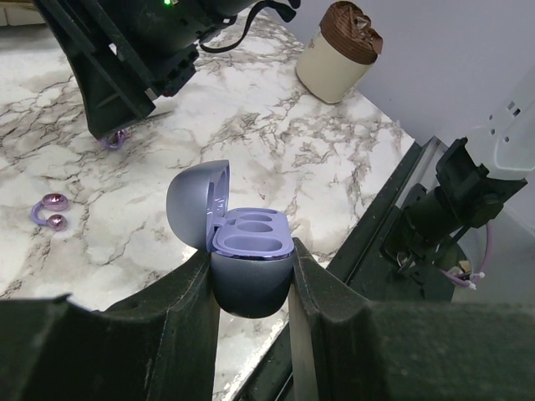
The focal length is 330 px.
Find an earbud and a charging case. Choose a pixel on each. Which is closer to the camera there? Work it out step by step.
Earbud: at (54, 202), depth ≈ 26.2 cm
Charging case: at (247, 241), depth ≈ 11.6 cm
Comparison: 11.6 < 26.2
Closer: charging case
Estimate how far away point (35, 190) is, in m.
0.27
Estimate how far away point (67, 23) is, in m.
0.20
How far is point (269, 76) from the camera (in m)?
0.55
